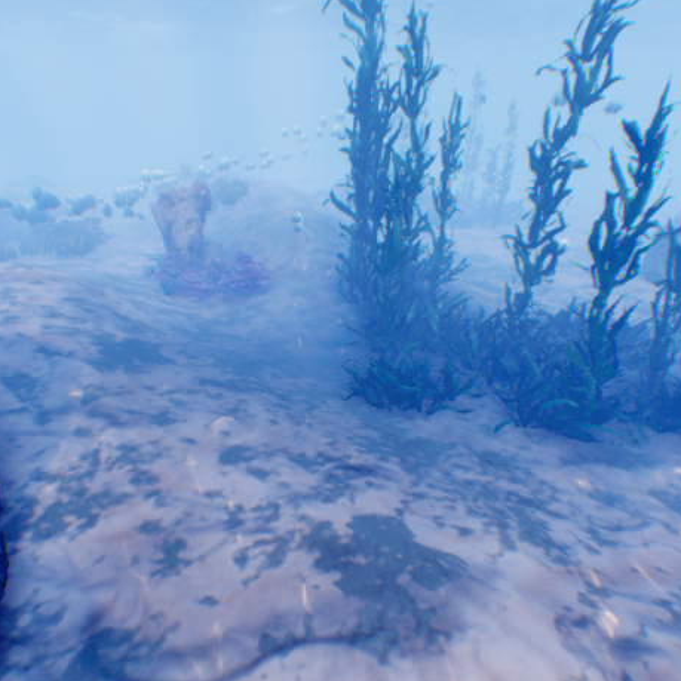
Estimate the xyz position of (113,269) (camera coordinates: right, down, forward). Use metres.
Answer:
(-7.94, -2.42, 16.20)

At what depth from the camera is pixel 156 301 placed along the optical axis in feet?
38.8

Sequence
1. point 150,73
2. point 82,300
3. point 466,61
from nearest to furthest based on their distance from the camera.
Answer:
point 82,300, point 466,61, point 150,73

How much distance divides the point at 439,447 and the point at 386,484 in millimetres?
1839

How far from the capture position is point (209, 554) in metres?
3.86

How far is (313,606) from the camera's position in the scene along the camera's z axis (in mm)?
3447

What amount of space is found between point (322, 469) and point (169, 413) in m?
2.16

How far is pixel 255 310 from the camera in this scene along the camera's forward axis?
476 inches

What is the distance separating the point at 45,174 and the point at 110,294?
5755 cm

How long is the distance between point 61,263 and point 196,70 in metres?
65.7

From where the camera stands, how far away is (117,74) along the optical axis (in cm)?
7580

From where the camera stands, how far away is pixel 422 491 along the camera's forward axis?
525 centimetres

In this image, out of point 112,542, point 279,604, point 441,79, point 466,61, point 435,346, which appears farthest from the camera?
point 441,79

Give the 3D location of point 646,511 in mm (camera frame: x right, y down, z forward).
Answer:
(3795, 2165, 6087)

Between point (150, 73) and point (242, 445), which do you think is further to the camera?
point (150, 73)

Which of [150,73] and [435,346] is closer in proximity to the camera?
[435,346]

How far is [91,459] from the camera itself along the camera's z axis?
4919mm

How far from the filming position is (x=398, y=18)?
40.4 meters

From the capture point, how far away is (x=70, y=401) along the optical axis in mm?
5703

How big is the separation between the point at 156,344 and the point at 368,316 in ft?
15.1

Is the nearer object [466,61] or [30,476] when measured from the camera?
[30,476]

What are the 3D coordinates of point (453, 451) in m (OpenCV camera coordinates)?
(1.58, 1.61, 6.79)

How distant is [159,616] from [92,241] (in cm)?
1901
